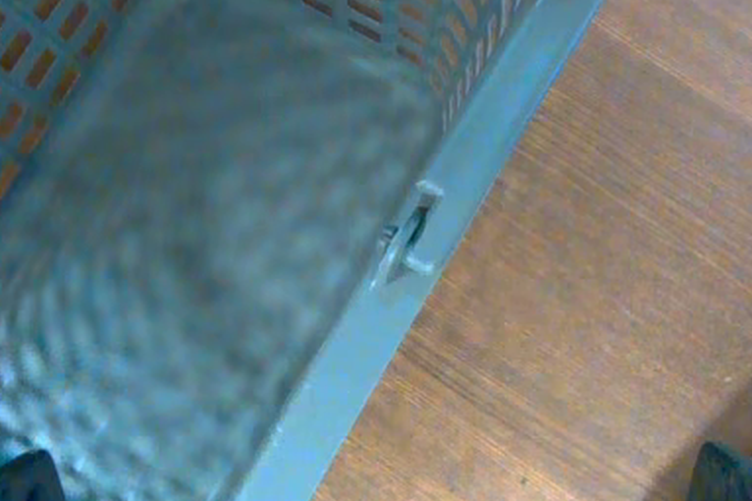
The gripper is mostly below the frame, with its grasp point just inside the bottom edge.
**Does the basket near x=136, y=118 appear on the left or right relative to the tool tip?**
left

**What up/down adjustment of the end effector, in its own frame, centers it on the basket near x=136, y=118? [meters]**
down 0.032 m

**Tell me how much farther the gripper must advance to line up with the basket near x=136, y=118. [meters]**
0.352 m

